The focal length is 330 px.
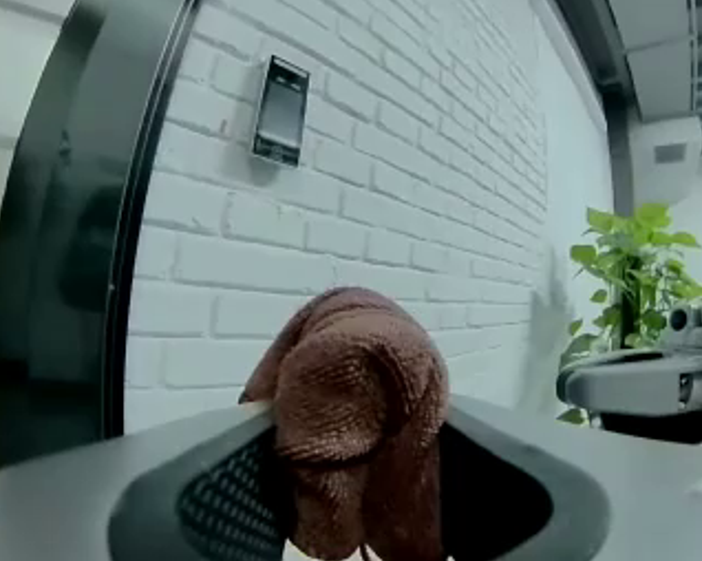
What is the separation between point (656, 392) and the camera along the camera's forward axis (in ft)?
0.481

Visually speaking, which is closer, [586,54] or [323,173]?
[323,173]

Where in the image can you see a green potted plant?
(634, 261)

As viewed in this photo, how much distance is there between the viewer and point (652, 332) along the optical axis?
108.3cm

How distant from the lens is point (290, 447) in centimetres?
8.9

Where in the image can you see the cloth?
[360, 429]

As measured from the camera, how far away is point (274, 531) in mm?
93

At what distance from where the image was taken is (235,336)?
1.420 ft

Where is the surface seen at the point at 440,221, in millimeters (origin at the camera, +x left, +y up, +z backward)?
(-202, 130, -726)

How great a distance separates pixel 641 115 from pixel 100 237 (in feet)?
14.893

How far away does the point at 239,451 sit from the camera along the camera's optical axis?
0.264 feet

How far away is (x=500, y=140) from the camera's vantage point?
3.049 feet

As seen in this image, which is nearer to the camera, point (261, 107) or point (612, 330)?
point (261, 107)

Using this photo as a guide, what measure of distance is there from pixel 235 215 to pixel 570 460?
42.7 cm

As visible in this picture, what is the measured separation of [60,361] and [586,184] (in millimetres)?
2551

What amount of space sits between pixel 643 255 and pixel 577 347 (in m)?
0.553

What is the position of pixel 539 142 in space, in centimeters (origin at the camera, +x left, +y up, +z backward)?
(-79.4, 56.6, -120.3)

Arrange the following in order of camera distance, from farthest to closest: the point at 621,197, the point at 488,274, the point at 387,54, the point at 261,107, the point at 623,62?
the point at 621,197 → the point at 623,62 → the point at 488,274 → the point at 387,54 → the point at 261,107

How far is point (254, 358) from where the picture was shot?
45.4 cm
